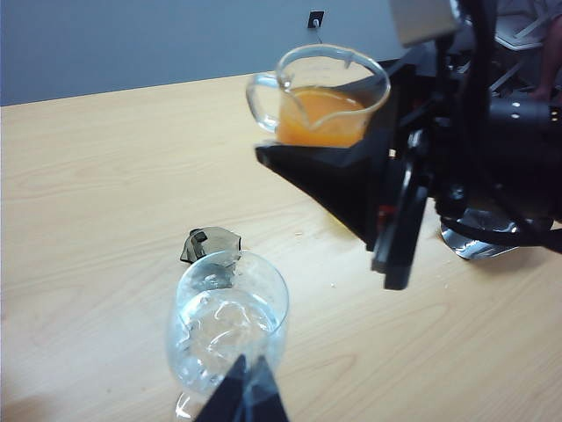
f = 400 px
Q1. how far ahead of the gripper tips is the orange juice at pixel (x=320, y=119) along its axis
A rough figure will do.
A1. Around 14 cm.

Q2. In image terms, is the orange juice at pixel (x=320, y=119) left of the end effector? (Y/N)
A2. N.

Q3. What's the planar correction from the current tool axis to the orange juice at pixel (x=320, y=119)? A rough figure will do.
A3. 2 cm right, 2 cm up.

